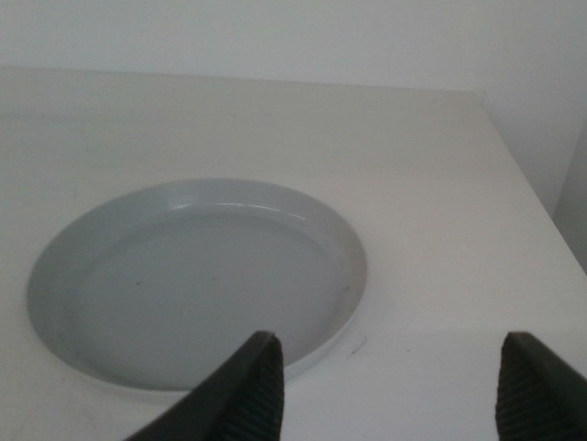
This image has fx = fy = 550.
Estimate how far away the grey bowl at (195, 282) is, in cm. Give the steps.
Physical span ≈ 18.5 cm
Edge pixels: (30, 322), (359, 241)
Span in the image = √((359 - 30)² + (322 - 241)²) = 339 px
Depth = focal length × physical span / span in the image = 550 × 18.5 / 339 = 30.0 cm
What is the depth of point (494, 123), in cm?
67.1
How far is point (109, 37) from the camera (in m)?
0.582
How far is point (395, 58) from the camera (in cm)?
61.4
